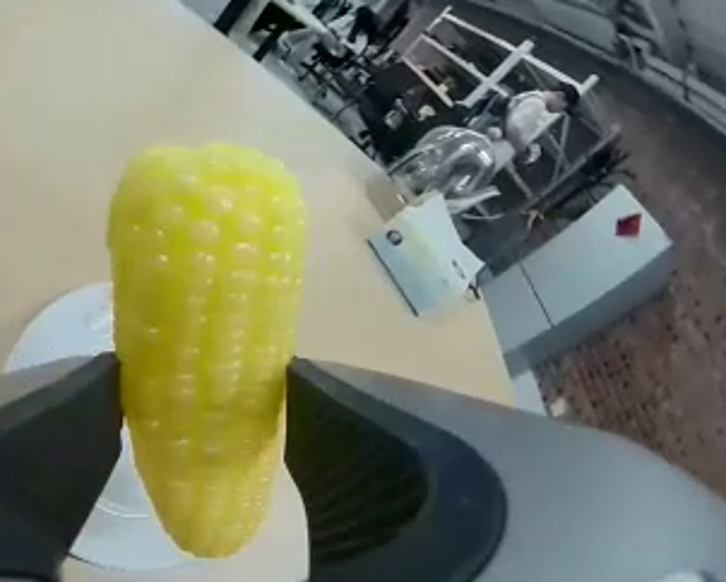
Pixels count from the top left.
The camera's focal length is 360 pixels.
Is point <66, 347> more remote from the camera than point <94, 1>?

No.

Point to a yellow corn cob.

<203, 313>

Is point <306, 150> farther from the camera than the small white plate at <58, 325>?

Yes.

